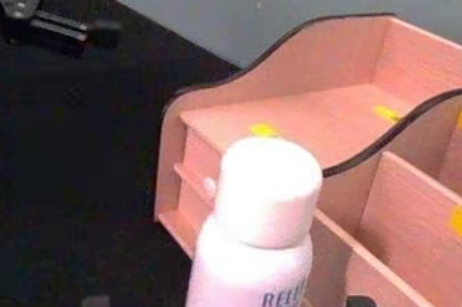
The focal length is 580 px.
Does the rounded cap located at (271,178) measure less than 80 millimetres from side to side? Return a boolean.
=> true
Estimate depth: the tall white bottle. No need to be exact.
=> In camera coordinates, the tall white bottle has a depth of 197 millimetres.
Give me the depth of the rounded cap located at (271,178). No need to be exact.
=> By my estimate, the rounded cap located at (271,178) is 191 millimetres from the camera.
